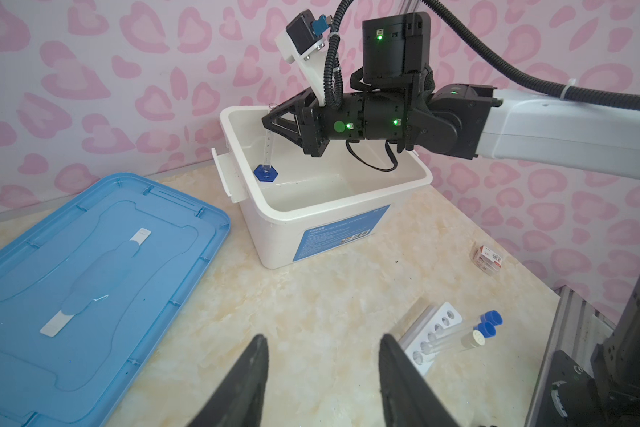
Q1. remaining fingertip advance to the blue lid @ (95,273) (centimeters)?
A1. Roughly 21.8 centimeters.

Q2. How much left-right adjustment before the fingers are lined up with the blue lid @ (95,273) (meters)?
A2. Roughly 0.323 meters to the left for the blue lid @ (95,273).

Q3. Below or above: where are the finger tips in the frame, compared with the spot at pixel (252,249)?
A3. In the frame, the finger tips are below the spot at pixel (252,249).

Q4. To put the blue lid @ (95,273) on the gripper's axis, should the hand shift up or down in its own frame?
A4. In gripper coordinates, the vertical direction toward the blue lid @ (95,273) is down.

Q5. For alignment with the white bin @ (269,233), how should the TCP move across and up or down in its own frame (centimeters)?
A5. The sideways and vertical offset from the gripper's axis to the white bin @ (269,233) is 6.8 centimeters to the left and 9.2 centimeters down.

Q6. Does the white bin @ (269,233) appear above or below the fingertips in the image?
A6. In the image, the white bin @ (269,233) is above the fingertips.

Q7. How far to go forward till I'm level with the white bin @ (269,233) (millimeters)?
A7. About 227 millimeters.

